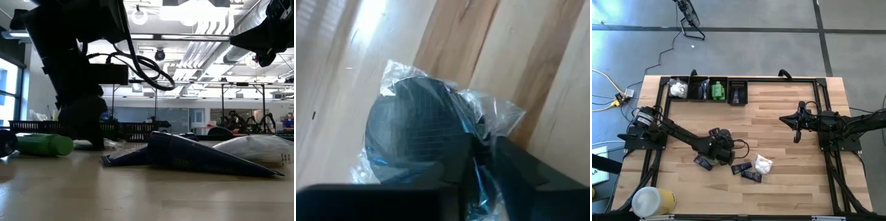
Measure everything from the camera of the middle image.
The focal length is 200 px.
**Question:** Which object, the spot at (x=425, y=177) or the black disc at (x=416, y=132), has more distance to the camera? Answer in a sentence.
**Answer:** Seen from the camera, of the spot at (x=425, y=177) and the black disc at (x=416, y=132) the further one is the black disc at (x=416, y=132).

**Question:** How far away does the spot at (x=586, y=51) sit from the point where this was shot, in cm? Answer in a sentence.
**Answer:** The range from the camera to the spot at (x=586, y=51) is 7.8 cm.

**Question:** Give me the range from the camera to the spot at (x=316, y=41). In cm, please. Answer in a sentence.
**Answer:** The distance between the lens and the spot at (x=316, y=41) is 15.4 cm.

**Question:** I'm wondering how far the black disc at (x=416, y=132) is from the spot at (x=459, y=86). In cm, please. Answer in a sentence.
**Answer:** Taking depth into account, the spot at (x=459, y=86) and the black disc at (x=416, y=132) are 3.6 cm apart.

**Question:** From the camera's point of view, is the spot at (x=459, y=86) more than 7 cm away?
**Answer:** Yes

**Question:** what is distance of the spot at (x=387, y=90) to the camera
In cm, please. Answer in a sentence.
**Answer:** The spot at (x=387, y=90) appears at a camera distance of 12.5 cm.

